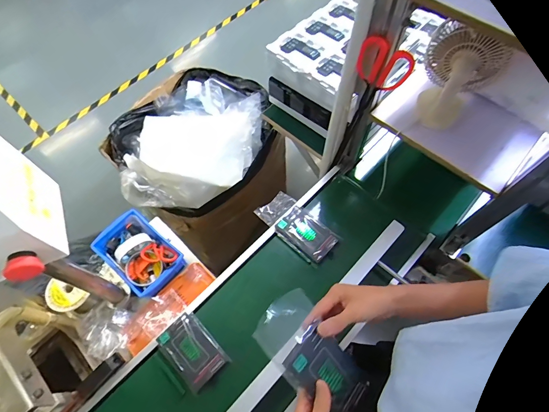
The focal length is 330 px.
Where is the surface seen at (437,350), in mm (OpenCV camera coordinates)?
(192, 170, 387)

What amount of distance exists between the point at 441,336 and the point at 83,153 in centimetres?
220.8

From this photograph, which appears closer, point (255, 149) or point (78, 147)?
point (255, 149)

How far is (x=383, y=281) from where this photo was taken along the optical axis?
72.7 centimetres

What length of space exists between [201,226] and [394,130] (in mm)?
828

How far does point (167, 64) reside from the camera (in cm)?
220.8

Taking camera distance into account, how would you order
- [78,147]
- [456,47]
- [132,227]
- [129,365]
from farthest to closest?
[78,147], [132,227], [129,365], [456,47]

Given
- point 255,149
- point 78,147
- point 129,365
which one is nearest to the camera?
point 129,365

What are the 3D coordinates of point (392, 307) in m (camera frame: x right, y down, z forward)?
(0.164, 0.141, 0.458)

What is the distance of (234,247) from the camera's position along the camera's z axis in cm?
138.1

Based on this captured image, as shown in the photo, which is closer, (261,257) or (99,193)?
(261,257)

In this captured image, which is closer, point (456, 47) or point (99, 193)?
point (456, 47)

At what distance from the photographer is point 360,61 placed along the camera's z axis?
2.042 feet

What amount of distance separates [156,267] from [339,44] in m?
0.748

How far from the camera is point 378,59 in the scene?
1.964 feet

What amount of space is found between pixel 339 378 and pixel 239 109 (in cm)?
102.3

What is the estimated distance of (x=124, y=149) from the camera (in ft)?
4.002

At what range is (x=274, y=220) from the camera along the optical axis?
78.9 centimetres

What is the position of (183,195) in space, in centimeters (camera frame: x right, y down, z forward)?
(-29.6, -3.4, 106.6)

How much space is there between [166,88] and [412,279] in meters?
1.129

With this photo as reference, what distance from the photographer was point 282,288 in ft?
2.371

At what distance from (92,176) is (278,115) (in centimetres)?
154.1

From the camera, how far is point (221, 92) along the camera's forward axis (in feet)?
4.108
